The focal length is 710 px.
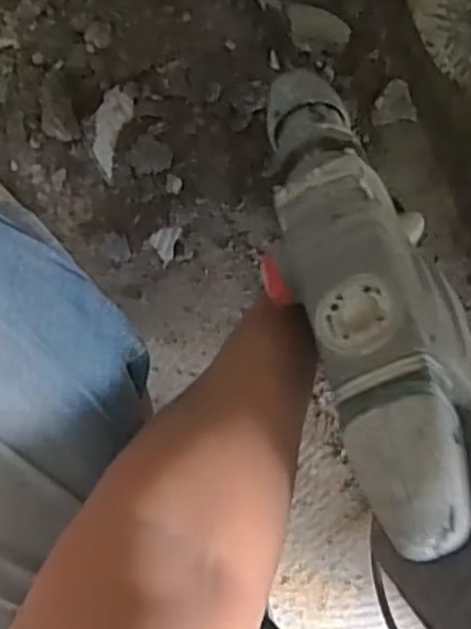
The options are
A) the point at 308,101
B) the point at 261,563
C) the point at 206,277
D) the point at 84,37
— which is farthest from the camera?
the point at 206,277

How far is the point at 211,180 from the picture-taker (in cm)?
65.8

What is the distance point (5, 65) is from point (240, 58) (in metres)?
0.215

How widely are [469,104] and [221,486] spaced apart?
476 mm

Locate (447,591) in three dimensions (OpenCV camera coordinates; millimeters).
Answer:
(92, 120, 315)

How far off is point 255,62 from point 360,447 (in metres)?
0.425

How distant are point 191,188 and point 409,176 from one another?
0.222 metres

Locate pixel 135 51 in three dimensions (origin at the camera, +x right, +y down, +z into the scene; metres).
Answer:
(-0.089, -0.234, 0.617)

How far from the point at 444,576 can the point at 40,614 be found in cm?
16.8

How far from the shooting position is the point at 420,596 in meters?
0.326

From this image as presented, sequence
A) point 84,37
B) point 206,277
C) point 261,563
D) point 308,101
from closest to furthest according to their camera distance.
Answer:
point 261,563
point 308,101
point 84,37
point 206,277

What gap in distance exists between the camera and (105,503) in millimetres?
298

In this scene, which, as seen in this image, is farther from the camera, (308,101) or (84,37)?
(84,37)

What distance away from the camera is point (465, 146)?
65.8cm

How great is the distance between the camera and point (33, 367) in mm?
323

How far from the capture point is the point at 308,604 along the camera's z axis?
71.5cm

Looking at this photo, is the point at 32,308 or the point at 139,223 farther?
the point at 139,223

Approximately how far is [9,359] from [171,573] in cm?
11.5

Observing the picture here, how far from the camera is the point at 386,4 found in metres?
0.651

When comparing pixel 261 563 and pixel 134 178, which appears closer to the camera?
pixel 261 563

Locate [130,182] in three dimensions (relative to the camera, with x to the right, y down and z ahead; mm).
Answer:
(-97, -123, 653)

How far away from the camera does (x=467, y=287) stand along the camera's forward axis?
709mm

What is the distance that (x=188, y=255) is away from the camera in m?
0.673
